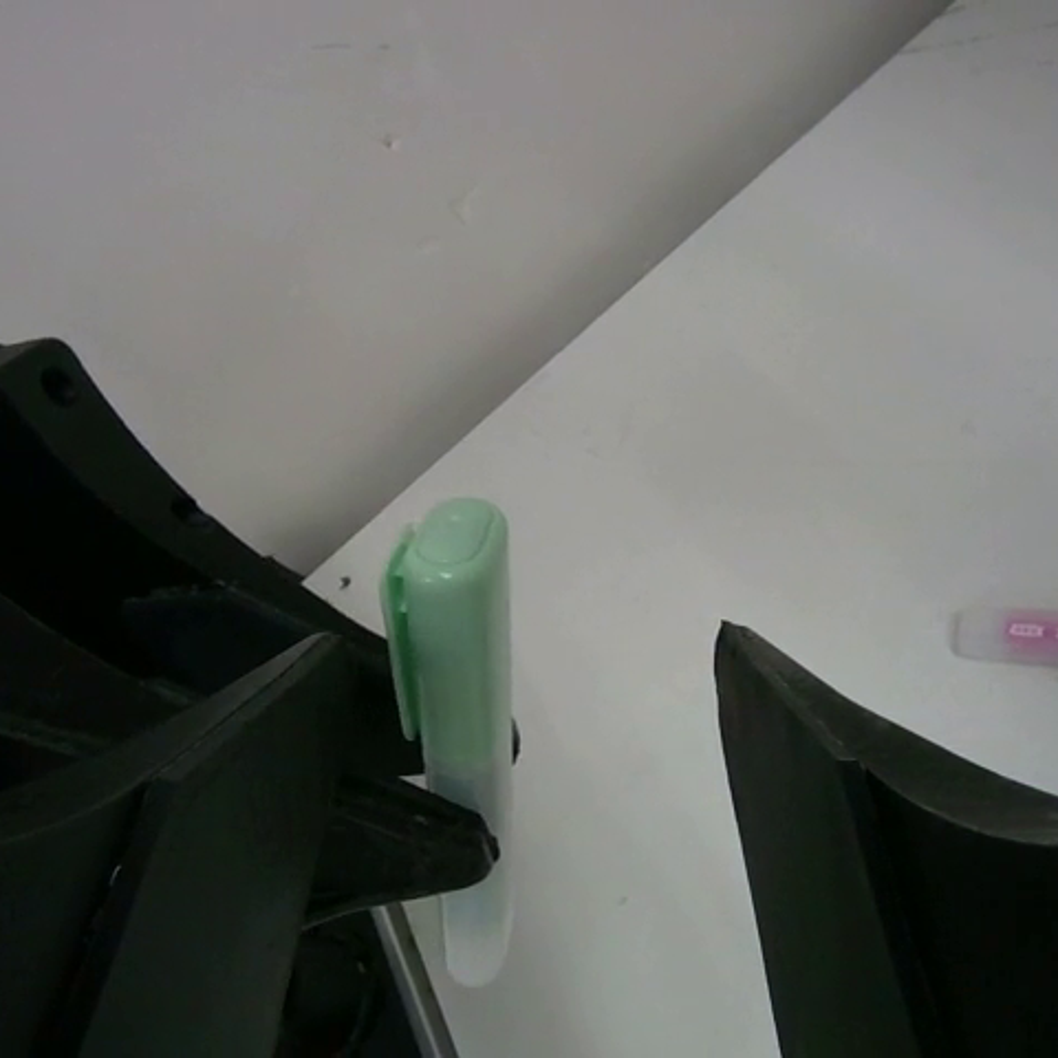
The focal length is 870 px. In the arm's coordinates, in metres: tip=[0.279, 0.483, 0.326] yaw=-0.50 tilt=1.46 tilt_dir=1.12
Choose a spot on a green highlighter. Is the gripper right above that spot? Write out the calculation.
Green highlighter: at (448, 571)
Going straight down, the gripper lands at: (531, 647)
Gap right in the picture ≈ 0.000 m
Gap up in the picture ≈ 0.001 m
Picture right, in the arm's axes = (cos(yaw), sin(yaw)) = (cos(-0.50), sin(-0.50)) = (0.878, -0.479)
Picture up, in the arm's axes = (-sin(yaw), cos(yaw)) = (0.479, 0.878)
Move = gap right × picture right + gap up × picture up = 0.000 × (0.878, -0.479) + 0.001 × (0.479, 0.878) = (0.000, 0.001) m
Target = tip + move = (0.279, 0.483) + (0.000, 0.001) = (0.279, 0.484) m
Distance to move = √(0.000² + 0.001²) = 0.001 m
Lined up (within 0.02 m)? 0.001 < 0.02, so yes
